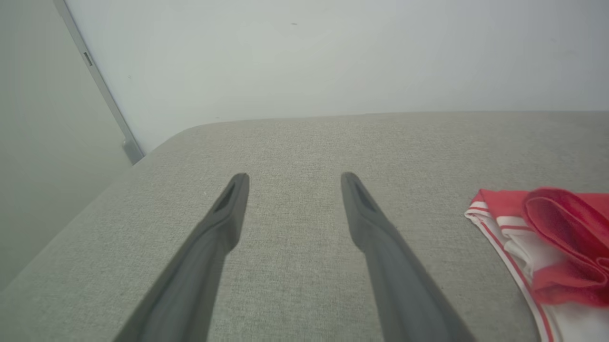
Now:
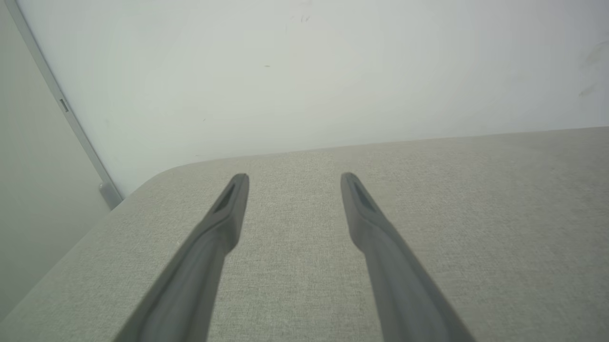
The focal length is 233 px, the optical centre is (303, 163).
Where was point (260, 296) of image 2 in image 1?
[286, 246]
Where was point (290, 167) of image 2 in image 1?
[315, 130]
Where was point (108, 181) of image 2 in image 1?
[131, 138]
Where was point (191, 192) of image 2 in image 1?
[215, 148]
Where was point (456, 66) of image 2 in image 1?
[499, 35]
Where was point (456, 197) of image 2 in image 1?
[494, 168]
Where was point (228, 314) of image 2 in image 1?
[255, 260]
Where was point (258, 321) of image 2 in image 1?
[285, 268]
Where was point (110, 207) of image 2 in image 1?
[131, 162]
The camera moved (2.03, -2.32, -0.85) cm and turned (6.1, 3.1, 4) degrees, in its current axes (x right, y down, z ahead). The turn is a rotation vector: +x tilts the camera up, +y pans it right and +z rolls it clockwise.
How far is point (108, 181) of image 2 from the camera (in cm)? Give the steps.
In image 1: (131, 138)
Lens distortion: small
Corrected for the turn = (131, 138) rotated by (-6.1, -3.1, -4) degrees = (111, 175)
Parallax in y = 175 - 181 = -6 px, too small to triangulate
Depth by eye ≈ 80.0 cm
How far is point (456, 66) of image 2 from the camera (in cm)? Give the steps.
In image 1: (499, 35)
Lens distortion: too large to triangulate
Depth by eye ≈ 57.8 cm
